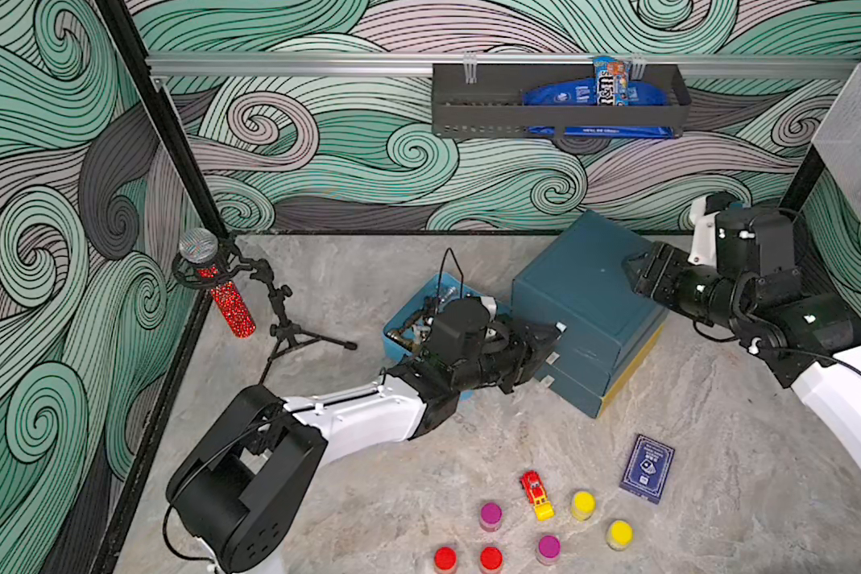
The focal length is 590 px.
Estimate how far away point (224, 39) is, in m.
0.956
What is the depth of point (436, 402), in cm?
66.9
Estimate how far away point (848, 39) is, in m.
0.958
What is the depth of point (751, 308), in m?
0.546
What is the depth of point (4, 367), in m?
0.704
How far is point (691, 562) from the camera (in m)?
0.820
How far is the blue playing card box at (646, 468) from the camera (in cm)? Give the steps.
True span ≈ 9.2 cm
Edges: (638, 497), (655, 439)
Apparent span = √((655 − 638)² + (497 − 439)²) = 60 px
Distance from the camera = focal length × true span ÷ apparent span = 590 × 9.2 ÷ 60 = 90.5 cm
